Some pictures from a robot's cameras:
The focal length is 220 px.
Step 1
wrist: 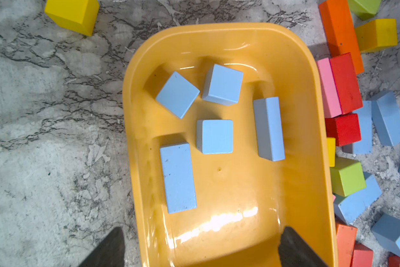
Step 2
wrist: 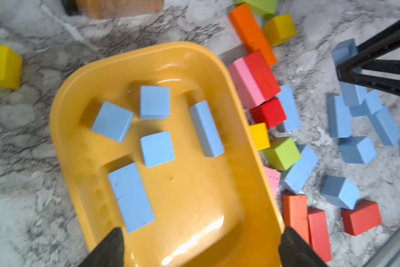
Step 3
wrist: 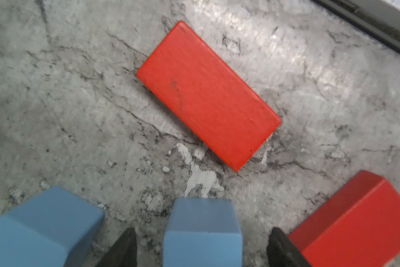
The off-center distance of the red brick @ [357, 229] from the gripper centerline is 0.067 metres right.
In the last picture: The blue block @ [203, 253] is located 0.019 metres from the end effector's fingertips.
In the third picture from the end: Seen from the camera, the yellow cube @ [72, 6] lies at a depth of 0.176 metres.
